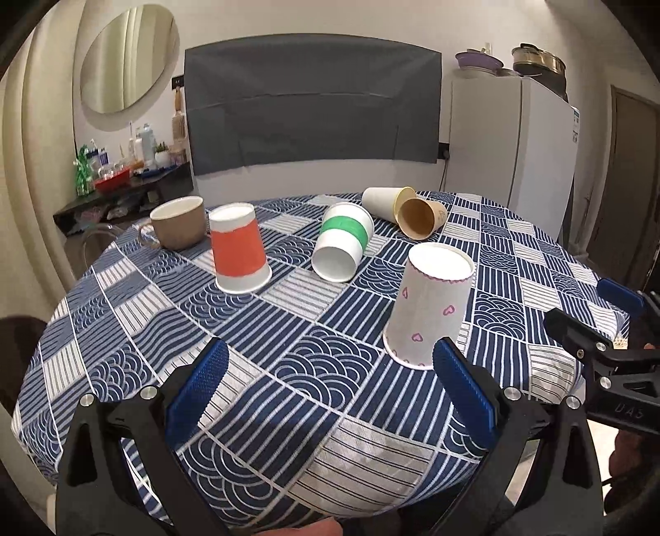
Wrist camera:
[request] Is pixel x=123, y=326 or pixel x=429, y=239 the nearer one?
[reply] pixel x=123, y=326
[request] How far is pixel x=321, y=99 from me, looking through this camera in centimetres?
[reply] 88.6
[request] how far is pixel x=123, y=326 from pixel x=429, y=239 in real life
[centimetres]
[reply] 47.2
